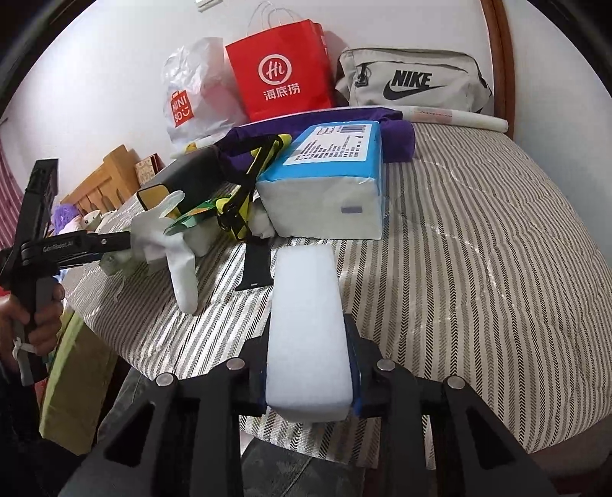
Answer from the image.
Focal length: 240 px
The segment joining the white sponge block near (306, 291) and the Nike bag near (413, 80) has a length of 51.7 cm.
Of the two, the white sponge block near (306, 291) and the point at (347, 171), the farther is the point at (347, 171).
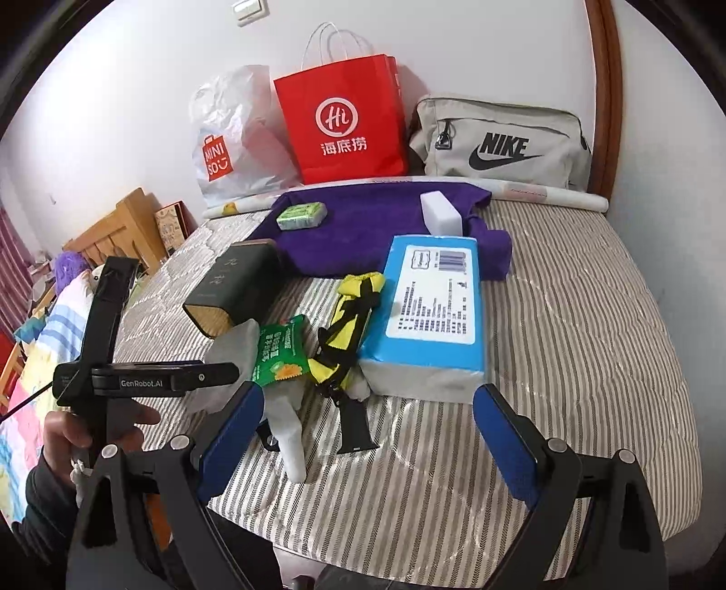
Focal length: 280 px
The segment joining the white crinkled plastic shopping bag near (231, 136) and the red paper bag near (345, 127) has a length of 23.8 cm.
Of the two, the red paper bag near (345, 127) and the blue plastic-wrapped tissue pack near (431, 313), the farther is the red paper bag.
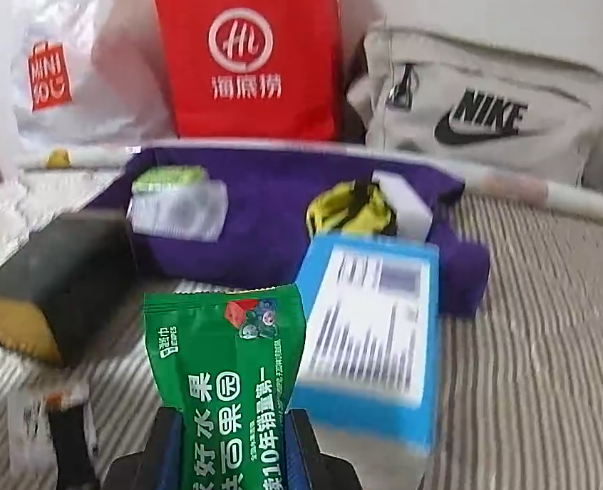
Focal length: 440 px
The segment joining the green wet-wipe packet near (238, 466) and the point at (542, 144) has a length of 51.7 cm.
Of the two, the green wet-wipe packet near (238, 466) and the point at (321, 279), the farther is the point at (321, 279).
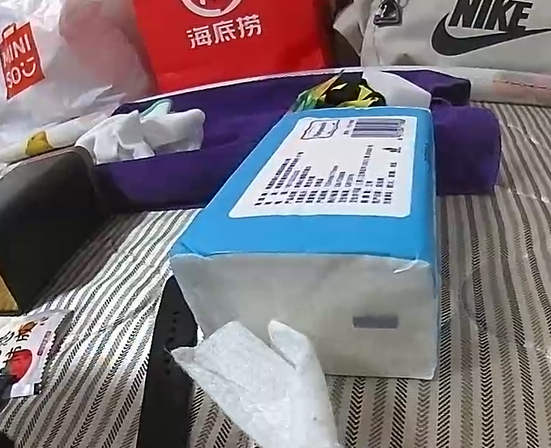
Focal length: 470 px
The segment joining the point at (422, 13) and the red paper bag near (224, 3) has a length of 23.1 cm.
Of the two, the white plastic bag near (51, 26) and the beige nike pouch near (488, 10), the farther is the white plastic bag.
